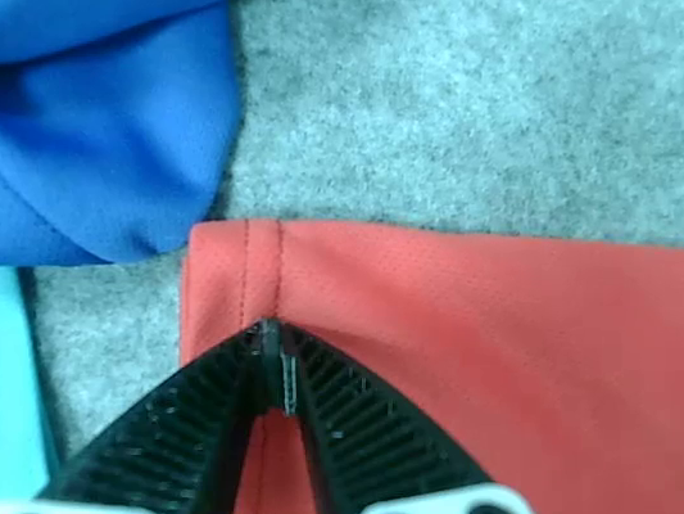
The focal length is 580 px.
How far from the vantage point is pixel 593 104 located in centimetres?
14.4

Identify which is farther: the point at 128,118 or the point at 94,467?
the point at 128,118

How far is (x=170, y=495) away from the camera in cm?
8.0

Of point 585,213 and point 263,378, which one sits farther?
point 585,213

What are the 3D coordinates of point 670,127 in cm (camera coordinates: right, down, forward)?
(7.8, -3.1, 14.5)

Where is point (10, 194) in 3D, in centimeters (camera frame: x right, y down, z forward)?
(-6.1, -1.1, 10.4)

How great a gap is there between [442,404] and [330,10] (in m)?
0.096

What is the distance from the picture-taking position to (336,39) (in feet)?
0.463

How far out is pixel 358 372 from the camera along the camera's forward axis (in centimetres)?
10.4

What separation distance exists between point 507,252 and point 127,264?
0.265 feet

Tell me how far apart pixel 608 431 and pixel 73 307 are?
11.9cm

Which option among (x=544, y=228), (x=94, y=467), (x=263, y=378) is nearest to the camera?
(x=94, y=467)

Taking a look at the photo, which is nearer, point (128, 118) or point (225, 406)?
point (225, 406)

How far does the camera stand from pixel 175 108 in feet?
0.422

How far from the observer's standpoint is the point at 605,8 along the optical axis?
0.483ft

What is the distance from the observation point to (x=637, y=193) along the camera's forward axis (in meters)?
0.142

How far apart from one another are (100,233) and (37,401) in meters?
0.040

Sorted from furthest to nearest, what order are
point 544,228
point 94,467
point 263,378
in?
1. point 544,228
2. point 263,378
3. point 94,467

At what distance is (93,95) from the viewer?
0.414 ft

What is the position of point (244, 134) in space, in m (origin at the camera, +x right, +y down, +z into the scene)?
(-0.023, -0.029, 0.137)

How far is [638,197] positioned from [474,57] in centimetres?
5.1

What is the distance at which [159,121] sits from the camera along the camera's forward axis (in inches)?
5.05

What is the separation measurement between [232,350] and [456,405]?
49mm
